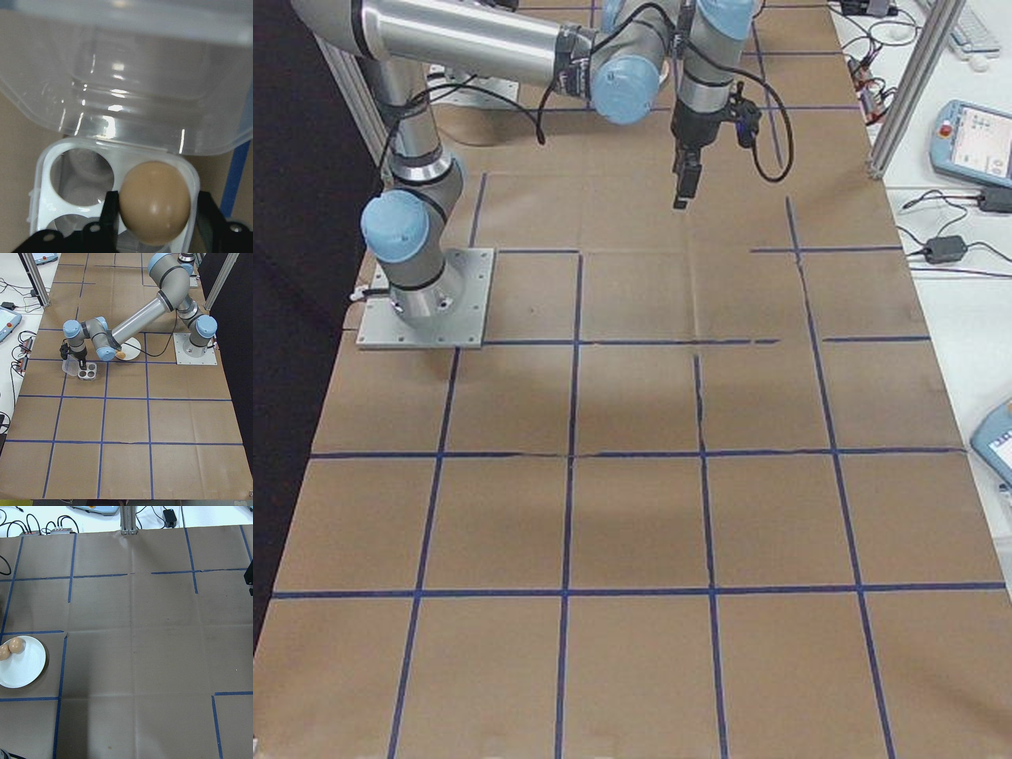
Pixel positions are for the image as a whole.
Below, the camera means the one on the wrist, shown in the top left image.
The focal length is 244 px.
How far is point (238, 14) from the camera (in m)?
0.157
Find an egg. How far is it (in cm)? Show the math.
Pixel: (154, 202)
Opposite edges: (120, 203), (190, 203)
Apparent span = 190 - 120 = 70 px
Real span ≈ 3.9 cm
Depth = focal length * real span / apparent span = 244 * 3.9 / 70 = 13.6 cm
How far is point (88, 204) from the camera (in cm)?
15.9
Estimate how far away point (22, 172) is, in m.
0.190
